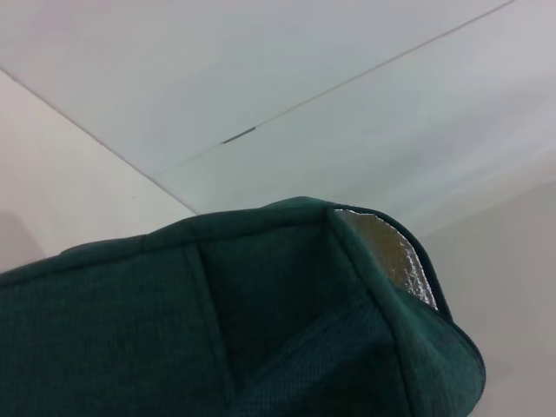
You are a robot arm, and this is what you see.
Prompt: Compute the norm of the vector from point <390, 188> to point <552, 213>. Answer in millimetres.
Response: 753

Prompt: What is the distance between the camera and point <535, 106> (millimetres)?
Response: 874

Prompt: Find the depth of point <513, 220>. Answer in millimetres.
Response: 1522

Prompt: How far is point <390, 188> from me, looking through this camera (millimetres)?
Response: 1009

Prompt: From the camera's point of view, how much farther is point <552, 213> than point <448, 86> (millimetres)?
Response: 817

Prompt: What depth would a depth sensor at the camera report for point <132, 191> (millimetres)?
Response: 581

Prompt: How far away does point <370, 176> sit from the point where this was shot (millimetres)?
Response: 904

